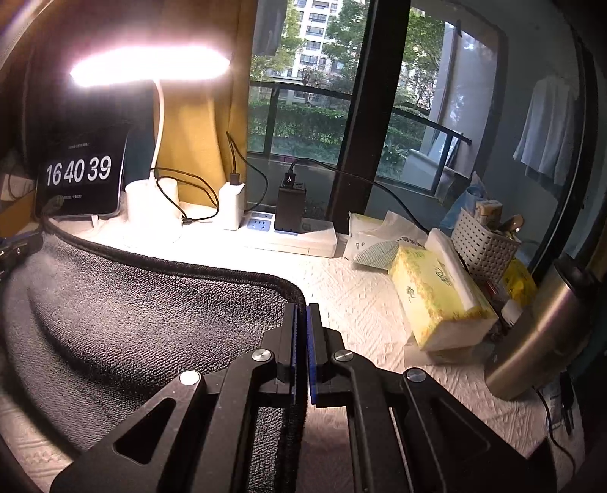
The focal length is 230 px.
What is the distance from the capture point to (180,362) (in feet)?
0.332

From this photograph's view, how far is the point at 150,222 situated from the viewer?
0.315 metres

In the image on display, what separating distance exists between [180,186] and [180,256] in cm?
14.8

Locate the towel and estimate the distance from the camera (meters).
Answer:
[151,314], 0.115 meters

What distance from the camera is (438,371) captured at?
0.194 metres

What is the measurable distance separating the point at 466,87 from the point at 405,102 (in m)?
0.752

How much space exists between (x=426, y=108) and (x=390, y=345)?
285.1 cm

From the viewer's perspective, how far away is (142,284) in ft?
0.415

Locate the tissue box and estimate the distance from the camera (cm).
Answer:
(436, 288), 19.9 cm

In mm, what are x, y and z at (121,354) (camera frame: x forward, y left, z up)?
(94, 102, -61)

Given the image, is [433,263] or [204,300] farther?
[433,263]

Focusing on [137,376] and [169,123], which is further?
[169,123]

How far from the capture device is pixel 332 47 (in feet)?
1.225

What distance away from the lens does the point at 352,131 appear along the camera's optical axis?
39.1 cm

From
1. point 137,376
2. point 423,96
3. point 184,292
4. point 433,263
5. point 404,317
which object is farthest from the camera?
point 423,96

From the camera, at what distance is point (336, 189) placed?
455 mm

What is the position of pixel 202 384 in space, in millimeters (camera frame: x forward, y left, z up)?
(61, 31, -44)

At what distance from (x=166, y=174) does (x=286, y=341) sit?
1.216 feet

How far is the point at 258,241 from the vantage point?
331 millimetres
